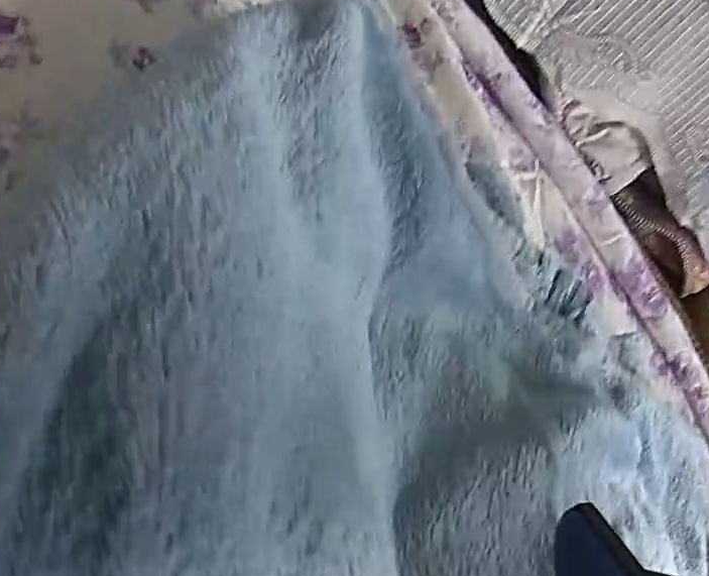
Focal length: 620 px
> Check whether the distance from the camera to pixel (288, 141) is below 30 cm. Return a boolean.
true
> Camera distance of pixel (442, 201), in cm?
Maybe 17.9 cm.
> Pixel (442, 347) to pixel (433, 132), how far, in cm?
~6.2 cm
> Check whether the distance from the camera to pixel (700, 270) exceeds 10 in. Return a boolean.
true
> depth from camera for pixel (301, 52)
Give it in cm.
About 13.1 cm from the camera.
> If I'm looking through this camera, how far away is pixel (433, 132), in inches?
Approximately 6.8 in.
